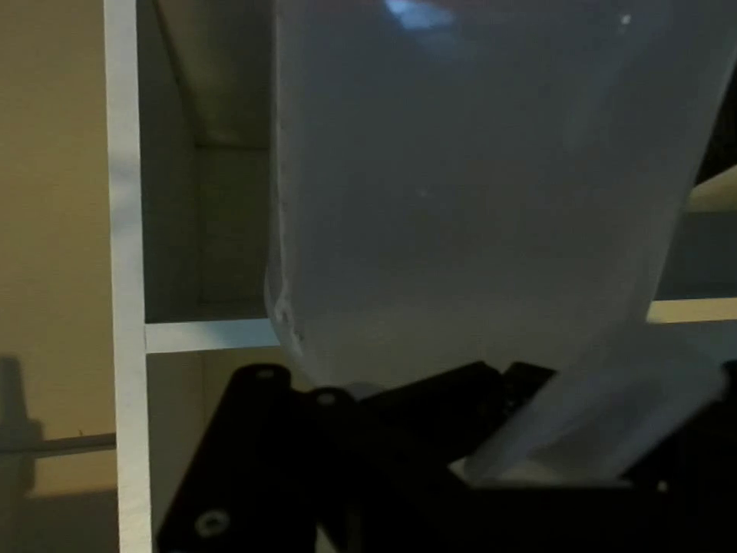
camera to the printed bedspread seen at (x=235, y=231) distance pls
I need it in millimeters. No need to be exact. There isn't a printed bedspread in this view.
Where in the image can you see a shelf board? (x=213, y=335)
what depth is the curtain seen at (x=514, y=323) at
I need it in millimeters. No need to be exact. This photo doesn't show any curtain.
